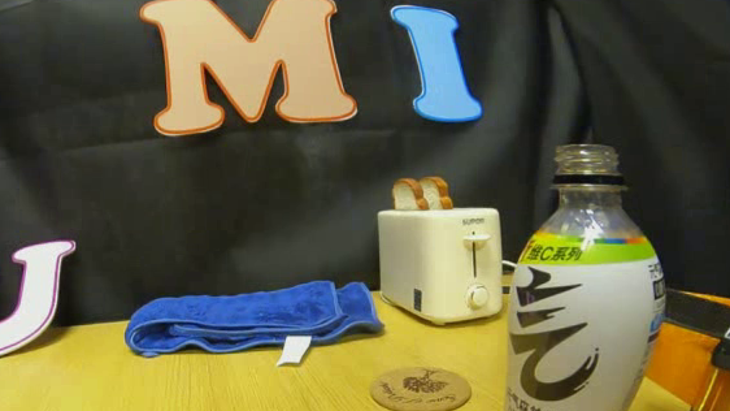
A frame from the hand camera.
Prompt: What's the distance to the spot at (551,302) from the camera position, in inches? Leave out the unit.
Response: 5.1

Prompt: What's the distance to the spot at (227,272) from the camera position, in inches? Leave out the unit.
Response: 30.0

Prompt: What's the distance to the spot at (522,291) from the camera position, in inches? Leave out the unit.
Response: 5.5

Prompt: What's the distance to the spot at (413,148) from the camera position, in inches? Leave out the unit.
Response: 34.8

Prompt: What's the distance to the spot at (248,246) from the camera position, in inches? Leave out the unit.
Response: 30.4

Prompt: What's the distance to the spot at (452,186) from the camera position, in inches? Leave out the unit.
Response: 35.9

